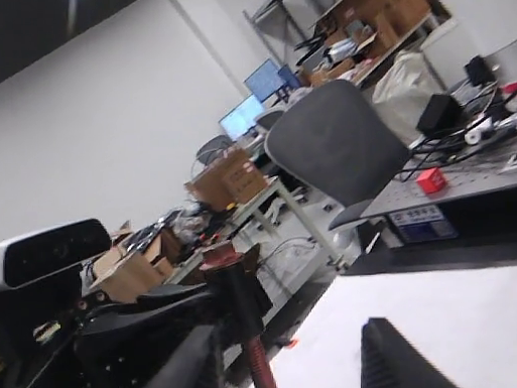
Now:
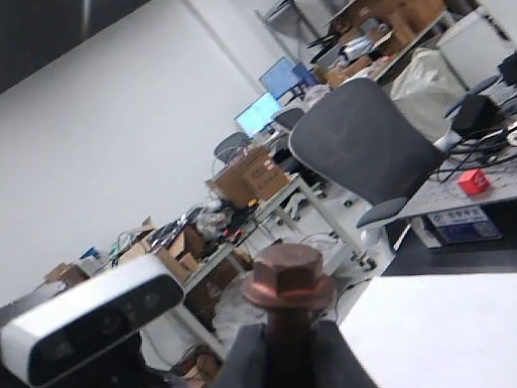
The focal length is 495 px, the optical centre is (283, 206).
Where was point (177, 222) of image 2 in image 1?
[154, 225]
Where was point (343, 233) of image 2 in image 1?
[320, 237]
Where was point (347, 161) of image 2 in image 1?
[322, 162]
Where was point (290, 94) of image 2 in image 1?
[275, 96]
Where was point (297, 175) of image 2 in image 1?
[276, 178]
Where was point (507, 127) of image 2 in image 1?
[467, 126]
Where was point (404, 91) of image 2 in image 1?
[386, 94]
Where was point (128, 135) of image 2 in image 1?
[111, 134]
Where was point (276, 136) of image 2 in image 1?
[259, 139]
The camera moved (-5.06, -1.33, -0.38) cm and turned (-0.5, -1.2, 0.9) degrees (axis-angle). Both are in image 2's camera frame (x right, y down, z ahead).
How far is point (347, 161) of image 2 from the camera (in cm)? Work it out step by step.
Match in image 1: (322, 162)
Lens distortion: small
Without the rotation = (322, 162) rotated by (0.5, 1.2, -0.9) degrees = (332, 157)
Parallax in x = 332 − 347 = -15 px
Pixels from centre = 332 − 283 = 49 px
Depth = (focal length × move right − pixels from centre × move ahead) / parallax = (495 × (-5.06) − 49 × (-0.38)) / (-15) = (-2504.7 − (-18.62)) / (-15) = -2486.08 / (-15) = 165.7 cm
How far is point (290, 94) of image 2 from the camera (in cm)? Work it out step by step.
Match in image 1: (275, 96)
Lens distortion: small
Without the rotation = (275, 96) rotated by (0.5, 1.2, -0.9) degrees = (284, 92)
Parallax in x = 284 − 290 = -6 px, too small to triangulate
Estimated depth ≈ 399.9 cm
